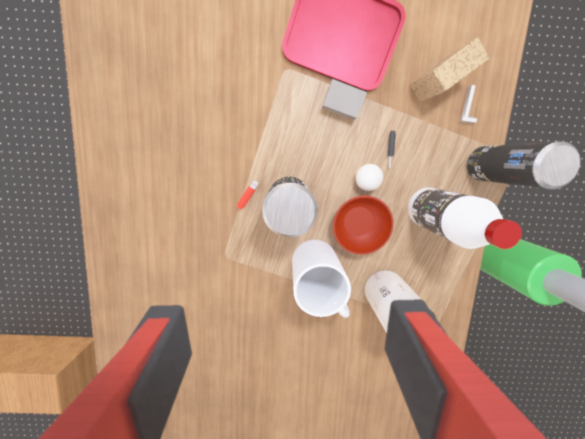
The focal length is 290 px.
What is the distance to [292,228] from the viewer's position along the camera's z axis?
13.72 inches

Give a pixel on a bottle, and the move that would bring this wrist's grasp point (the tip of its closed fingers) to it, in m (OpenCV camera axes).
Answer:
[463, 219], offset (0.199, -0.035, 0.246)

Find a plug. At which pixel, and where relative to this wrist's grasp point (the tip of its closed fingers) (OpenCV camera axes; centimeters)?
(247, 195), offset (-6.8, -7.1, 35.8)

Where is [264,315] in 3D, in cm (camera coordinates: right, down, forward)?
(-4.9, 16.7, 50.7)

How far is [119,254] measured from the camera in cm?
47.9

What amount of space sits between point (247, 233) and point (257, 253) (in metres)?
0.037

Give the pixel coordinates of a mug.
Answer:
(321, 281)

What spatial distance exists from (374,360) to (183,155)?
0.482 m

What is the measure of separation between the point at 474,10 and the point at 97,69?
544 millimetres

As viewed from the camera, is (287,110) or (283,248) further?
(283,248)

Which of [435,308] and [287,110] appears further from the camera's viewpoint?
[435,308]

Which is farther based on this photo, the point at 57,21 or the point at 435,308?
the point at 57,21

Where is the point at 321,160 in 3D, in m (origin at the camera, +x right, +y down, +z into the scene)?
(0.045, -0.091, 0.452)

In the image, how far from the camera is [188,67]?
1.386ft

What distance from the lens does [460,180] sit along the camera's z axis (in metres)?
0.463

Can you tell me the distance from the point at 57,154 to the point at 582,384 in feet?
7.744

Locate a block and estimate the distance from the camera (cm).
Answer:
[344,100], 41.1 cm

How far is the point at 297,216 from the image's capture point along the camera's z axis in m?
0.345

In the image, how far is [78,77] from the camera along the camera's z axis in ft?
1.386

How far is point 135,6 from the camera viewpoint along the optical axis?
1.329 feet

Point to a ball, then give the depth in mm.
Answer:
[369, 177], 420 mm

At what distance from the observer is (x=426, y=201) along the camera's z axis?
0.420 metres

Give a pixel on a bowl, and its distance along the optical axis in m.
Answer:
[363, 224], 0.471 m
